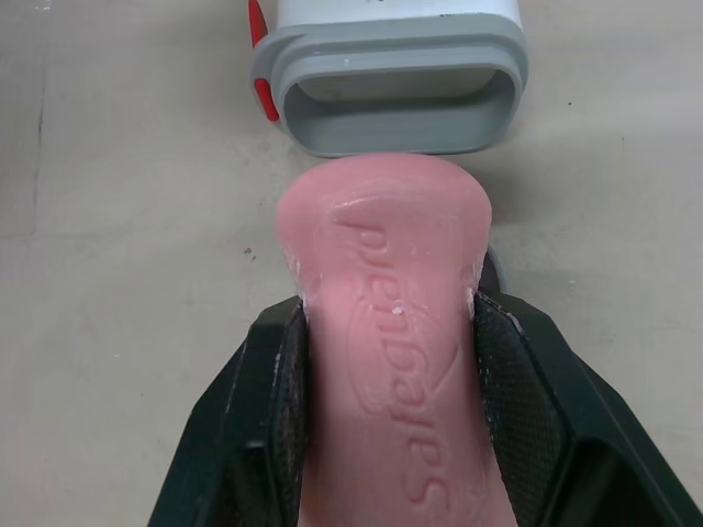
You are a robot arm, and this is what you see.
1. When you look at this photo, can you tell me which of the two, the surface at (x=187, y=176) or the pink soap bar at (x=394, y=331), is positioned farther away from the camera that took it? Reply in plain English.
Of the surface at (x=187, y=176) and the pink soap bar at (x=394, y=331), the camera is farther from the surface at (x=187, y=176).
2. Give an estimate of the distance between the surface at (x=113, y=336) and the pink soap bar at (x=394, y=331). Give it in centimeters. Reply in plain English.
Measured in 3D, the distance from the surface at (x=113, y=336) to the pink soap bar at (x=394, y=331) is 9.2 centimeters.
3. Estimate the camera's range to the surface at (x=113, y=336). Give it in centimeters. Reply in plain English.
The camera is separated from the surface at (x=113, y=336) by 12.5 centimeters.
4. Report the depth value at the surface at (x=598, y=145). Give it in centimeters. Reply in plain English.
Relative to the camera, the surface at (x=598, y=145) sits at a depth of 13.0 centimeters.
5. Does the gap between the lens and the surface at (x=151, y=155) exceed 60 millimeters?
yep
